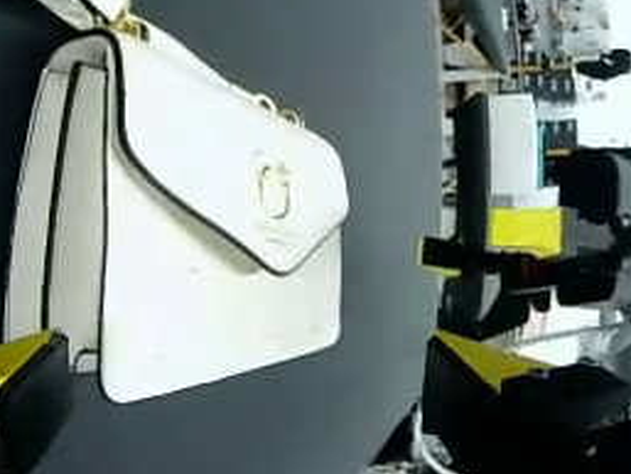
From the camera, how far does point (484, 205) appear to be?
1565 mm

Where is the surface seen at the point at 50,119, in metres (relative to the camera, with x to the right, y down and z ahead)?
(-0.102, -0.044, 0.179)

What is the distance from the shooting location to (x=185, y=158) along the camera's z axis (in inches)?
7.45

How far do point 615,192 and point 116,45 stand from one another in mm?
332

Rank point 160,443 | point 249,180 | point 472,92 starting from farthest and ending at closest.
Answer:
1. point 472,92
2. point 160,443
3. point 249,180

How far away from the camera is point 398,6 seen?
0.659 m

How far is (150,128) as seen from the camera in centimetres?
17.4

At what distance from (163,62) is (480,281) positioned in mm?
1523

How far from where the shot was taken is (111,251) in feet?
0.520

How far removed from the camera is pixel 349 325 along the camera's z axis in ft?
1.693

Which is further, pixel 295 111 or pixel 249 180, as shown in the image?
pixel 295 111

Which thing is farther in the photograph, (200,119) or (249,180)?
(249,180)

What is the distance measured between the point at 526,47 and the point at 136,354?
5700 millimetres

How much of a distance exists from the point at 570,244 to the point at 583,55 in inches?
225.14

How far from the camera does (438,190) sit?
862 mm

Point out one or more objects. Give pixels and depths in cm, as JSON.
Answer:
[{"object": "bag", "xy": [187, 219], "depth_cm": 19.6}]

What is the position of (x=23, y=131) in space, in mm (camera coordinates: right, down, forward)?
(-117, -40, 182)

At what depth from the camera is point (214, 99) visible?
214 millimetres
